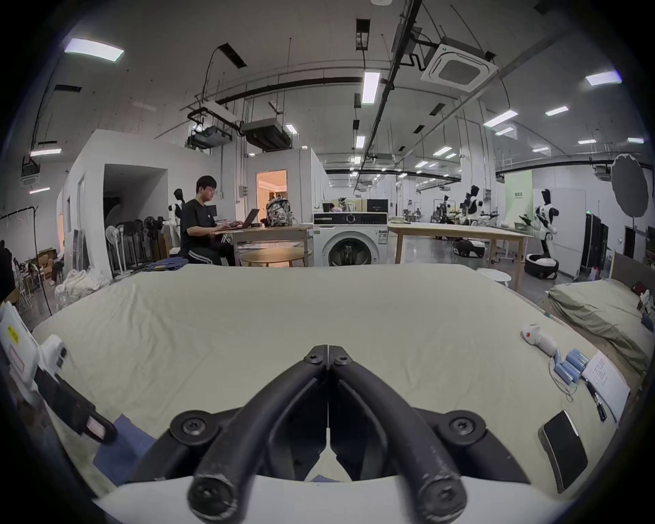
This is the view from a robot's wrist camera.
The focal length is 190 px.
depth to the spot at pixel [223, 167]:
5.4 m
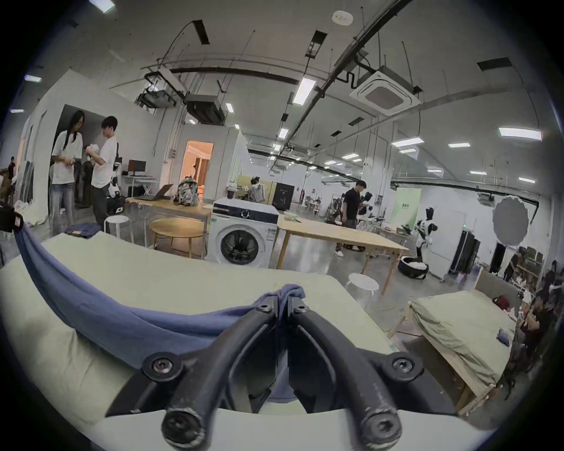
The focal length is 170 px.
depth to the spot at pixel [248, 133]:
8.0 m
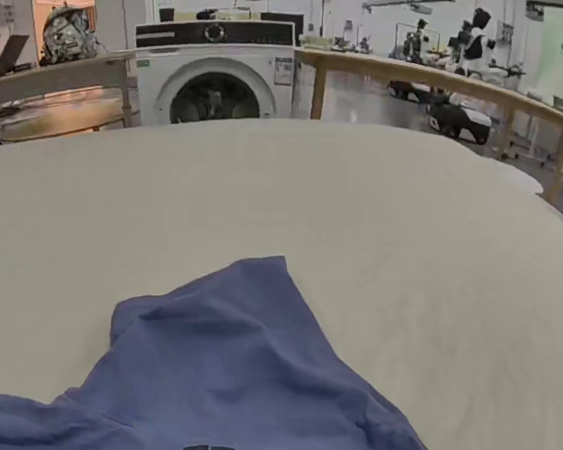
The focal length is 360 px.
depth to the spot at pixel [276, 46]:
1.3 m
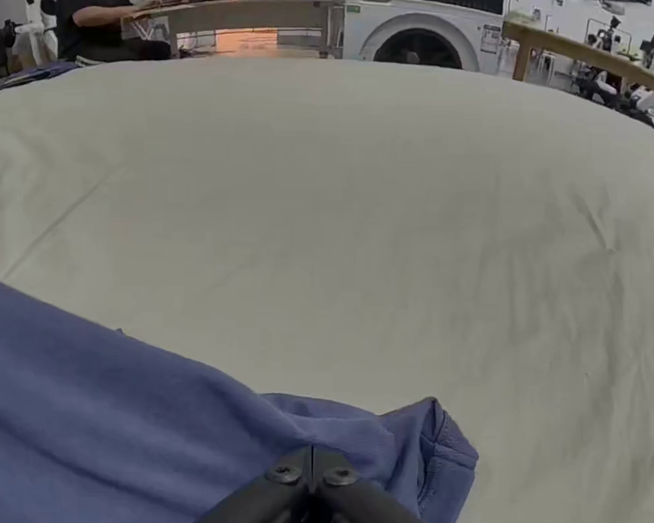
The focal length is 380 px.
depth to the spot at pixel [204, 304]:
0.2 m
